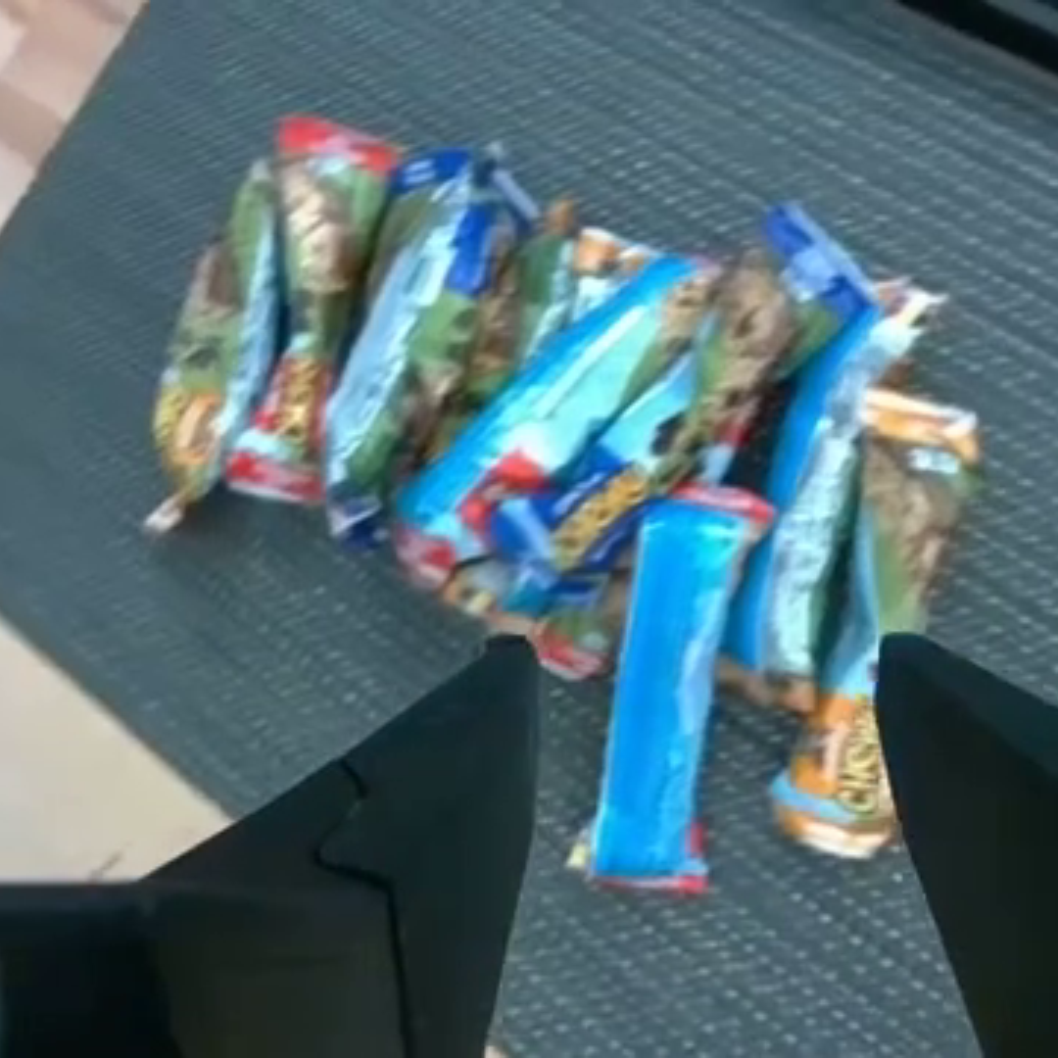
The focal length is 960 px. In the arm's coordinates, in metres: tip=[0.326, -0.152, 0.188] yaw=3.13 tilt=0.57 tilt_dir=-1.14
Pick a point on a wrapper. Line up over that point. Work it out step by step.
Wrapper: pixel (221, 354)
Going straight down, the gripper lands at: (833, 680)
Error right in the picture ≈ -0.202 m
Error up in the picture ≈ 0.111 m
Picture right, in the arm's axes = (cos(yaw), sin(yaw)) = (cos(3.13), sin(3.13)) = (-1.000, 0.012)
Picture up, in the arm's axes = (-sin(yaw), cos(yaw)) = (-0.012, -1.000)
Move = error right × picture right + error up × picture up = -0.202 × (-1.000, 0.012) + 0.111 × (-0.012, -1.000) = (0.201, -0.113) m
New position = tip + move = (0.326, -0.152) + (0.201, -0.113) = (0.527, -0.265) m
Length of the move = √(0.201² + (-0.113)²) = 0.231 m
Lined up before the move (within 0.02 m)? 0.231 ≥ 0.02, so no
